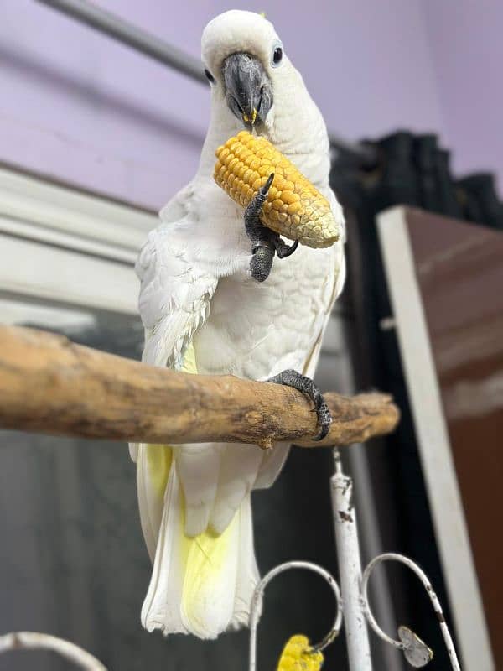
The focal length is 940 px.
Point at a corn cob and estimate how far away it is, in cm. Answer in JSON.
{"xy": [283, 192], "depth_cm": 56.7}
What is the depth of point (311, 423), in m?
0.610
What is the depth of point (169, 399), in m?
0.494
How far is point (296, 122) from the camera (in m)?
0.661
